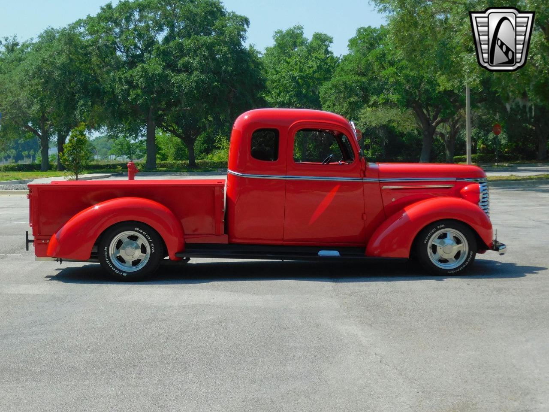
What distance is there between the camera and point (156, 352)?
5.06 meters

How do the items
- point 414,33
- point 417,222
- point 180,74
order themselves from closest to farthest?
point 417,222, point 414,33, point 180,74

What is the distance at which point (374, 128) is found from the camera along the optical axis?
5741 centimetres

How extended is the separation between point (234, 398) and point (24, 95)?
55.1m

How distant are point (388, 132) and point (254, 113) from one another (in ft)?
191

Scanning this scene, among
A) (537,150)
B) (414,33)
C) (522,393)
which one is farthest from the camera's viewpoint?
(537,150)

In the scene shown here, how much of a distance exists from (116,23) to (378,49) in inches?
809

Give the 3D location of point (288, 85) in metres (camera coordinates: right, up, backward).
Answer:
(1.47, 12.65, -64.94)

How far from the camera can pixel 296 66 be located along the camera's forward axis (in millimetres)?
65812

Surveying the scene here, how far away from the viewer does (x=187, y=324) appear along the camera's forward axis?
5.91m

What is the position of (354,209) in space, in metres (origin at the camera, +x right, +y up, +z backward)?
(1.06, -0.05, -8.22)

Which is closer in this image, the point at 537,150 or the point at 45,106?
the point at 45,106

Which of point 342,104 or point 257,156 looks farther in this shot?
point 342,104

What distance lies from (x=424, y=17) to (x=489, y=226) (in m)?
21.5

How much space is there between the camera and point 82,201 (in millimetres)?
8047

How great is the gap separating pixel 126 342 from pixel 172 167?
176 ft

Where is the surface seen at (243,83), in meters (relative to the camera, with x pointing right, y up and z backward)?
(-2.39, 9.38, -47.47)

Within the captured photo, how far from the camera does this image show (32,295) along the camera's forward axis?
7.28 metres

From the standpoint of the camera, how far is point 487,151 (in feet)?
211

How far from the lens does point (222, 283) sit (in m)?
7.92

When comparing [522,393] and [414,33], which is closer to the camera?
[522,393]

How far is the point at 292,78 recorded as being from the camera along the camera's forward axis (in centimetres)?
6500

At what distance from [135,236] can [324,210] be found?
8.14ft
